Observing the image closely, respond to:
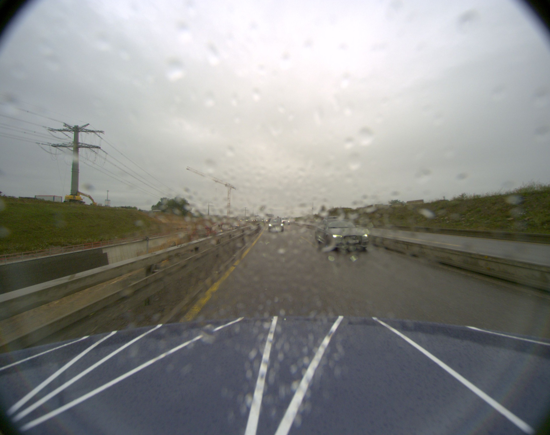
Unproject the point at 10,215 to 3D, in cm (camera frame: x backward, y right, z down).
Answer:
(-3711, -5095, -87)

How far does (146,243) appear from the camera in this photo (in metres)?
57.9

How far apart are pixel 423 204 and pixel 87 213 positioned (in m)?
78.1

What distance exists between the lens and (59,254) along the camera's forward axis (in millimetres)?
34429

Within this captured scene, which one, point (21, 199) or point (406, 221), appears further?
point (21, 199)

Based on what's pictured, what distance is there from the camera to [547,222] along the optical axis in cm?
1438

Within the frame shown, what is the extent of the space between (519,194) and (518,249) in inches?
670

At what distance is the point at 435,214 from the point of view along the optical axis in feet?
83.5

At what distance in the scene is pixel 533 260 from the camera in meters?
6.63

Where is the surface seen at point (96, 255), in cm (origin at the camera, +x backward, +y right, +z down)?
(-4150, -3851, 767)

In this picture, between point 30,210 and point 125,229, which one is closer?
point 30,210

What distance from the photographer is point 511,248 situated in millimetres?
8733

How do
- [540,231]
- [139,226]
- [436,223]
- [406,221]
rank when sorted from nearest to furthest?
[540,231], [436,223], [406,221], [139,226]

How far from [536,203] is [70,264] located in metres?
64.3

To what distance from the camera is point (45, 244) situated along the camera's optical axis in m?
35.5

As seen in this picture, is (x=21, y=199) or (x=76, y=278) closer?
(x=76, y=278)

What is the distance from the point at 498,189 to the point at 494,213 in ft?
16.7

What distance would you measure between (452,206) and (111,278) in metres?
33.1

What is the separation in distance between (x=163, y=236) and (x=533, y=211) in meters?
80.2

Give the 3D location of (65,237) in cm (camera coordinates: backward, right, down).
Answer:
(-4032, -4402, 379)

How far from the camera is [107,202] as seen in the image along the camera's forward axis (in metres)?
71.6

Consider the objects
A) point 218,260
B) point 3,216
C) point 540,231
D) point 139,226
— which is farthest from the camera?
point 139,226

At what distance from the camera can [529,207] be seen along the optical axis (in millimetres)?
16676
